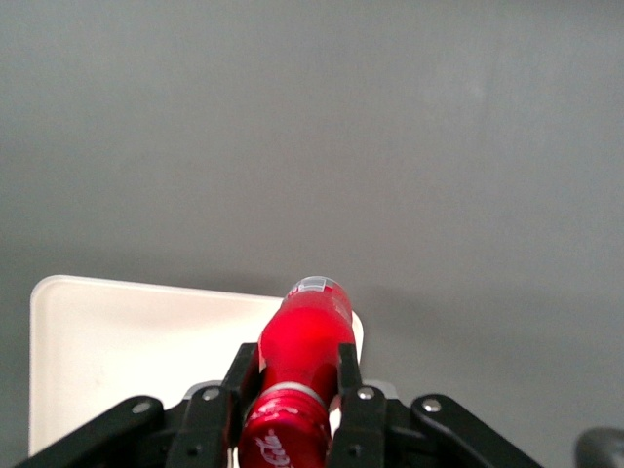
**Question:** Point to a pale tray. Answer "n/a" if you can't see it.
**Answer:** <118, 341>

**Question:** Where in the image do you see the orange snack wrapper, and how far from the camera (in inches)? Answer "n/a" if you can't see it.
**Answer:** n/a

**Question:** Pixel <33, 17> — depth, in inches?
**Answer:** Approx. 14.8in

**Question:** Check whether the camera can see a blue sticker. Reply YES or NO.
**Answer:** NO

